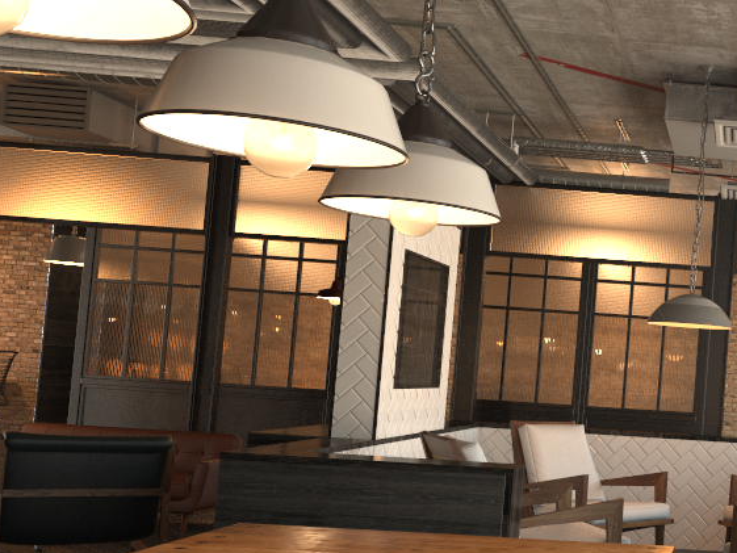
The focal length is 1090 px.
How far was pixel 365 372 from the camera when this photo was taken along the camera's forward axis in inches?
240

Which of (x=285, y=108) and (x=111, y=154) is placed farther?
(x=111, y=154)

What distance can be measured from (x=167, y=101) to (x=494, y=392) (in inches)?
335

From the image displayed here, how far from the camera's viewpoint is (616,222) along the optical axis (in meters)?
8.79

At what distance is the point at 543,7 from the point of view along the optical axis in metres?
5.82

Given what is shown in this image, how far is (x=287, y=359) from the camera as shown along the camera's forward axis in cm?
1061

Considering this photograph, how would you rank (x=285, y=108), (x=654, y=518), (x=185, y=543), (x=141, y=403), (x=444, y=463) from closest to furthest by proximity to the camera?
(x=285, y=108) → (x=185, y=543) → (x=444, y=463) → (x=654, y=518) → (x=141, y=403)

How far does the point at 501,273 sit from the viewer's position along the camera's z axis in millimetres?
10088

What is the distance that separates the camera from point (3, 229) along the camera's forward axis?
15.8m

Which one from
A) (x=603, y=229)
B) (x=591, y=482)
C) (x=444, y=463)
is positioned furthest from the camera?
(x=603, y=229)

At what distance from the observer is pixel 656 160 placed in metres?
8.28

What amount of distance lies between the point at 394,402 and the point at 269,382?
14.5ft

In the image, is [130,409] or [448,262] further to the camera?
[130,409]

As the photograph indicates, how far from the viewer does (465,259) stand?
9126 millimetres

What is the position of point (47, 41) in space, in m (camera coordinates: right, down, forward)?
(-1.48, -1.17, 6.65)

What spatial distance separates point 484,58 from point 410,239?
133cm

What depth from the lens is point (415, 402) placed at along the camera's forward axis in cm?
670

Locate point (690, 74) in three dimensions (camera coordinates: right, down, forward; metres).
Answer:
(1.83, -1.25, 6.55)

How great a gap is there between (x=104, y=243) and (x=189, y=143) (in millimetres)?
9440

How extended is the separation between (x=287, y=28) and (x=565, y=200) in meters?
7.34

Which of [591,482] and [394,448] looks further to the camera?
[591,482]

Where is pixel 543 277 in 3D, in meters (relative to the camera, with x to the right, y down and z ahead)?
(1.45, 0.00, 9.97)

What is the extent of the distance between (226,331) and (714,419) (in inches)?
175
